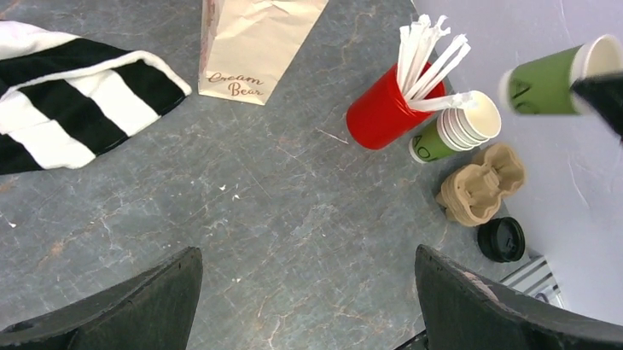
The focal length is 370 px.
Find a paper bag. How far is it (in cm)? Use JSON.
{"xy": [256, 30], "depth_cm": 46.6}
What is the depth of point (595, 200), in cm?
72.6
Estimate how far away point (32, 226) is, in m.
0.461
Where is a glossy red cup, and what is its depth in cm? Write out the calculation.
Location: (381, 119)
Edge pixels: (366, 91), (401, 135)
Apparent size = √((401 − 366)² + (135 − 91)²) = 56 px
True size ≈ 9.7 cm
Distance from the camera = focal length × true size / apparent size = 370 × 9.7 / 56 = 64.1 cm
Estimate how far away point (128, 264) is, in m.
0.495
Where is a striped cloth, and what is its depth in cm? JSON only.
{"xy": [53, 94], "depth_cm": 49.7}
